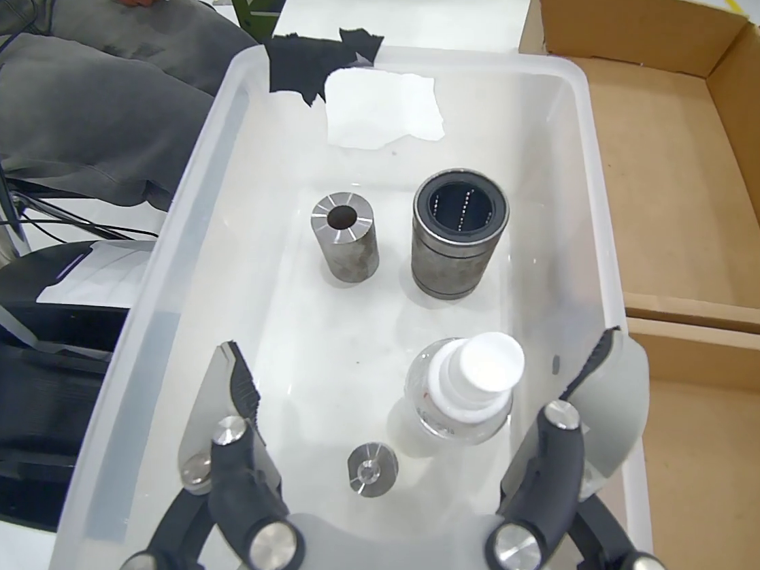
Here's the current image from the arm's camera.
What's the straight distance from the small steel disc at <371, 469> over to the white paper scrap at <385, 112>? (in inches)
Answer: 8.4in
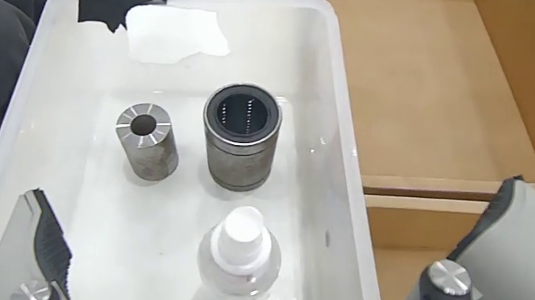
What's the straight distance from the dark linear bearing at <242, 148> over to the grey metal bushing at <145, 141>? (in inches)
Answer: 2.8in
